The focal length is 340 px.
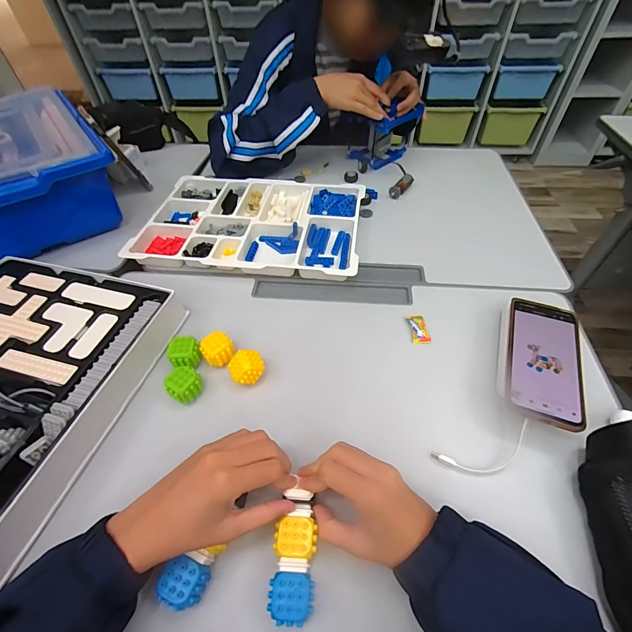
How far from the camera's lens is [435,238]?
64.1 centimetres

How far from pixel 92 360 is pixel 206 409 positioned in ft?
0.473

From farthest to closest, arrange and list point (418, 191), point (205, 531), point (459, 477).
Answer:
point (418, 191), point (459, 477), point (205, 531)

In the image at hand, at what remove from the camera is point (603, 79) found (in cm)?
177.3

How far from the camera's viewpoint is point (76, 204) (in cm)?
63.6

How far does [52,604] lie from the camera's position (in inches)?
9.43

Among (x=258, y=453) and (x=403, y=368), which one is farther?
(x=403, y=368)

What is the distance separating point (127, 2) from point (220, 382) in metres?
2.169

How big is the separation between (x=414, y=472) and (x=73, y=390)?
0.378 meters

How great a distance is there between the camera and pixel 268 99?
2.339 ft

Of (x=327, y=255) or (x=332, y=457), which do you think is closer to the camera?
(x=332, y=457)

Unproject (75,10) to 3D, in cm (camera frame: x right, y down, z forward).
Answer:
(-117.3, -149.1, 166.6)

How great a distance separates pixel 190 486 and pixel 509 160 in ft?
8.262

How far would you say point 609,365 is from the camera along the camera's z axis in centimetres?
126.1

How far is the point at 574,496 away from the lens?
339 mm

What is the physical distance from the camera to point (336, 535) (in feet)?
0.960

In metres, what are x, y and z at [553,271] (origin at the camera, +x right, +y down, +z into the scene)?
(0.380, -0.072, 0.546)

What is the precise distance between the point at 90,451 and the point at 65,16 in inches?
91.89

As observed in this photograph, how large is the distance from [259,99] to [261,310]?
0.481m

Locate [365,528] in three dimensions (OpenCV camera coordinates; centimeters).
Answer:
(4.0, 17.1, 27.4)

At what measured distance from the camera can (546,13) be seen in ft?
5.122

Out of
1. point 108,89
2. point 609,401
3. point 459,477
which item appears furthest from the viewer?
point 108,89
